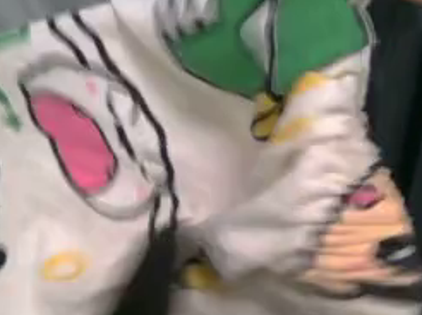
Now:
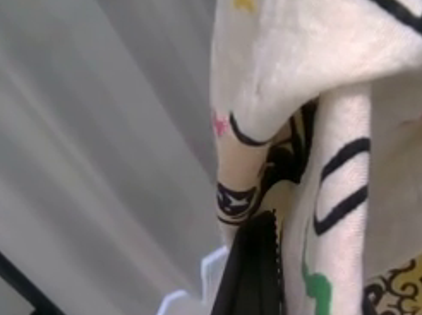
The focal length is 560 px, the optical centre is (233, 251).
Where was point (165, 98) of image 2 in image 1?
out of view
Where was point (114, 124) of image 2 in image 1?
out of view
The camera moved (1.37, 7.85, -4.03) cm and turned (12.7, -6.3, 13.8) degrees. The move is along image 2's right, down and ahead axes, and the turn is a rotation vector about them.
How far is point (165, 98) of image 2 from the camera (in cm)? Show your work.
Same point in image 1: out of view, so can't triangulate
Depth ~ 134.1 cm
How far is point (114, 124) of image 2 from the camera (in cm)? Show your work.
Same point in image 1: out of view, so can't triangulate
Depth ~ 129.2 cm
